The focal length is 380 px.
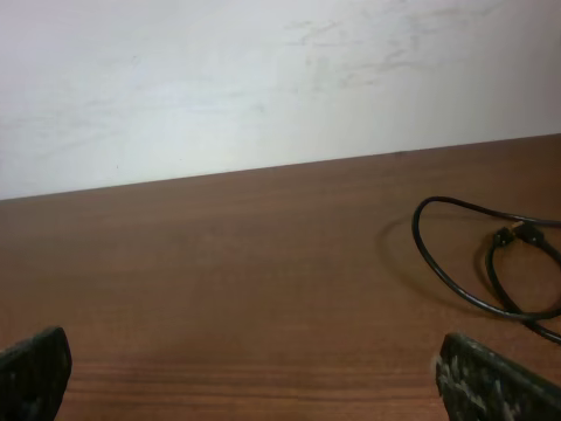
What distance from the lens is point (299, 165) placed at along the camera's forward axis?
619mm

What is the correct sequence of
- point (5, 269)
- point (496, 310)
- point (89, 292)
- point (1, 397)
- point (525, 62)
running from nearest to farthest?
point (1, 397)
point (496, 310)
point (89, 292)
point (5, 269)
point (525, 62)

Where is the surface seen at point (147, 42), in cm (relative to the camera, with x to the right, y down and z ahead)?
(-19.5, -24.6, 54.3)

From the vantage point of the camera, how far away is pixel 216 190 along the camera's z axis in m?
0.58

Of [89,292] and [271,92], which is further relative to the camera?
[271,92]

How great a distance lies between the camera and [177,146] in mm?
623

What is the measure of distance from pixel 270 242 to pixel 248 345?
14.8 cm

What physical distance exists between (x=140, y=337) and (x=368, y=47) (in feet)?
1.54

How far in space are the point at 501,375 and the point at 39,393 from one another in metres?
0.10

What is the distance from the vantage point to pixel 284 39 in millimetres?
536

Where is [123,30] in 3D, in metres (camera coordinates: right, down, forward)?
(-0.229, -0.261, 0.536)

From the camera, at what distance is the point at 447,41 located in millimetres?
532

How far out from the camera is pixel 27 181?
66.7cm

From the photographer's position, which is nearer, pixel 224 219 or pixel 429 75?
pixel 224 219

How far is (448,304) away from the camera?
1.072ft

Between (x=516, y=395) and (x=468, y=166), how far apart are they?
0.52 meters

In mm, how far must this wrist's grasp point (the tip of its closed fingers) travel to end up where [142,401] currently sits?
237

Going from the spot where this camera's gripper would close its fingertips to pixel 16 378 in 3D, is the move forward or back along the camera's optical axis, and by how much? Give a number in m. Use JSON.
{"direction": "back", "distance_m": 0.024}

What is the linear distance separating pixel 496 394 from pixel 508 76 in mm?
598

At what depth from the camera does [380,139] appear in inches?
23.88

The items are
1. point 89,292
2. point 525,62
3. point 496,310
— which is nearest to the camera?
point 496,310

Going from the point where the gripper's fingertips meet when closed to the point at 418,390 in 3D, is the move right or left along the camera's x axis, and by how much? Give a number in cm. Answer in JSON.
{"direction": "right", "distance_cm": 10.0}

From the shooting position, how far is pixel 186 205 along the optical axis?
55.3 centimetres

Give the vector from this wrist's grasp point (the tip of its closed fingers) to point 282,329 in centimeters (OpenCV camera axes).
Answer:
(0.7, 6.7, 23.0)

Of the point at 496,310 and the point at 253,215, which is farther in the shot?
the point at 253,215

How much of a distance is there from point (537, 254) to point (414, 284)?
0.12 metres

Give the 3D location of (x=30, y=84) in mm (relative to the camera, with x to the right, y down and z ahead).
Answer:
(-399, -201, 578)
